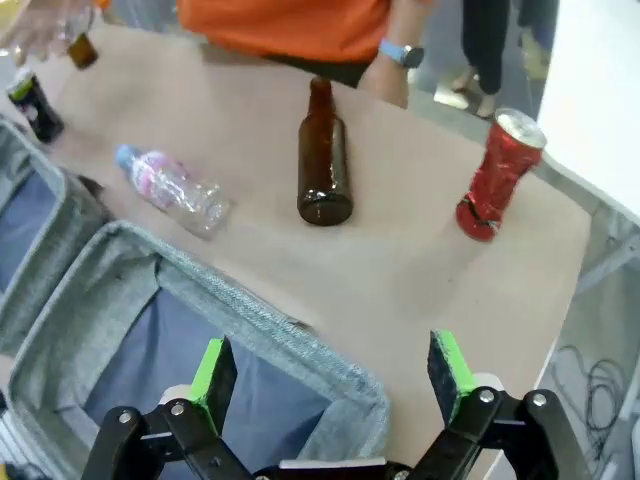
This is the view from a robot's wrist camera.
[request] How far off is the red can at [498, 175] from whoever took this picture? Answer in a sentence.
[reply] The red can at [498, 175] has a depth from the camera of 27.8 centimeters.
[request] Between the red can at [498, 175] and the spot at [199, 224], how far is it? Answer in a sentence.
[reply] The distance from the spot at [199, 224] to the red can at [498, 175] is 29.2 centimeters.
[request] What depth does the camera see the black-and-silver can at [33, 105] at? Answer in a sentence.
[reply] Relative to the camera, the black-and-silver can at [33, 105] sits at a depth of 40.8 centimeters.
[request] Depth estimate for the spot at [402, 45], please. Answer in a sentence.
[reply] From the lens, the spot at [402, 45] is about 42.4 centimeters away.
